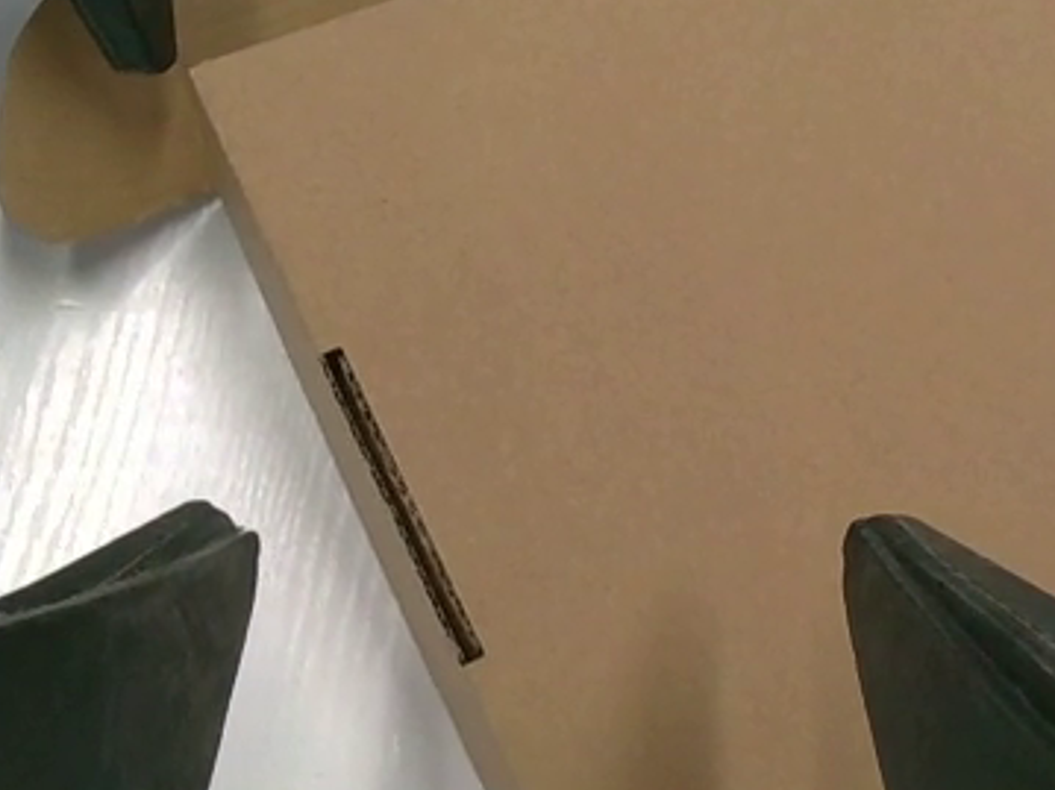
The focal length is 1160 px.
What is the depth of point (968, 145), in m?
0.236
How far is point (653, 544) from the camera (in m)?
0.209
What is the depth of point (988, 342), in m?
0.228
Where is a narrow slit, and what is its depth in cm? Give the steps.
Pixel: (401, 503)
Endpoints: (329, 350), (474, 661)
Apparent span = sqrt((474 - 329)**2 + (661 - 350)**2) = 343 px
Actual span ~ 6.0 cm
Distance = focal length * actual span / apparent span = 1160 * 6.0 / 343 = 20.3 cm
